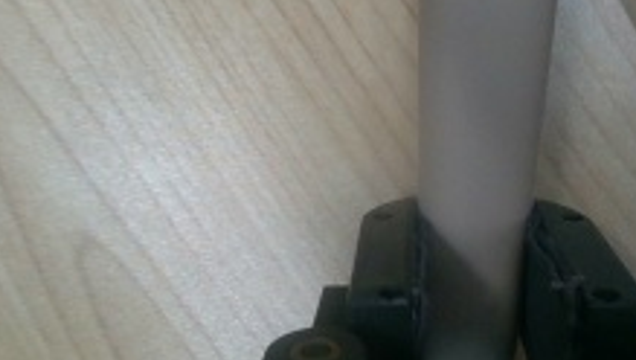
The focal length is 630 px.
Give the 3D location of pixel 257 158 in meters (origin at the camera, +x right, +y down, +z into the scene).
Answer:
(-0.011, -0.004, 0.118)

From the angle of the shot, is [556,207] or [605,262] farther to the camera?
[556,207]

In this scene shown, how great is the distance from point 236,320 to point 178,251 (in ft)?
0.054

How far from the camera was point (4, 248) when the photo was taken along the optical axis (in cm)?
12.5

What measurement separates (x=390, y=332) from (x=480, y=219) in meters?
0.020

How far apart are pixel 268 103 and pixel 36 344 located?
0.203 ft

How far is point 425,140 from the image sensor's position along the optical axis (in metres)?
0.084

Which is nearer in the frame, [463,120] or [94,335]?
[463,120]

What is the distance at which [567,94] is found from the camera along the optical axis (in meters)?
0.109

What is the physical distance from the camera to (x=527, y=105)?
0.078 m

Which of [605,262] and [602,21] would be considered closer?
[605,262]

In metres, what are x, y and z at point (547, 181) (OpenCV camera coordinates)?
(0.041, 0.000, 0.109)

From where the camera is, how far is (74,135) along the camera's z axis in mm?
124

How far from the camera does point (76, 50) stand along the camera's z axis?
126 mm

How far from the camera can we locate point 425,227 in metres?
0.087

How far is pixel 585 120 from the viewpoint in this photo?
0.355 ft

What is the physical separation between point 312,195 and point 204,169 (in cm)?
2.0

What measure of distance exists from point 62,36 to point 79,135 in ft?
0.061

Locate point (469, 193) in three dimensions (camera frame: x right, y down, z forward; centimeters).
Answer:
(2.0, 0.2, 8.1)

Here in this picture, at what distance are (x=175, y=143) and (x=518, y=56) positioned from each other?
0.222ft

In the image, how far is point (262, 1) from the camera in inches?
4.73
